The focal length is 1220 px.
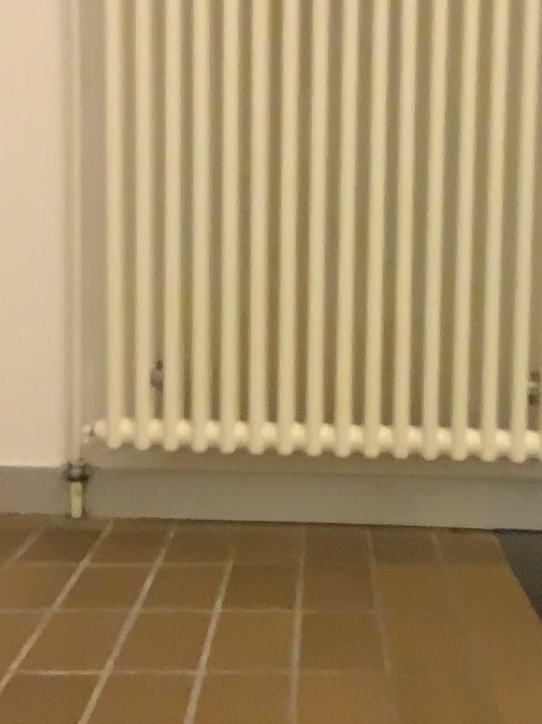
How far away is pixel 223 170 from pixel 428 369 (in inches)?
17.7

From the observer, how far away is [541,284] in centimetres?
186

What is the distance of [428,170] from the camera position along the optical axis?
1.88 meters

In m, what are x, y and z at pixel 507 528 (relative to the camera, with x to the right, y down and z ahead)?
(0.37, 0.26, 1.92)

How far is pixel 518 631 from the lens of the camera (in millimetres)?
1479

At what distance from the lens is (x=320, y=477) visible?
202 cm

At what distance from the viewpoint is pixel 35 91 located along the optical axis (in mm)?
2021

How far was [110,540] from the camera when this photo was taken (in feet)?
6.29

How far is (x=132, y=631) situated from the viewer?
1.49 meters

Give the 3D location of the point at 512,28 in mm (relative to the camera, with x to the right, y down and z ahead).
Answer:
(367, -505, 1814)

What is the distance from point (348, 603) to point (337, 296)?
0.54m

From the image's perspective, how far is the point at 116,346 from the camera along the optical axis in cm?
198

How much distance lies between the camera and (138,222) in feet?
6.40

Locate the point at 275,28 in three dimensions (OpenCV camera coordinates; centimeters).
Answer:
(1, -52, 189)
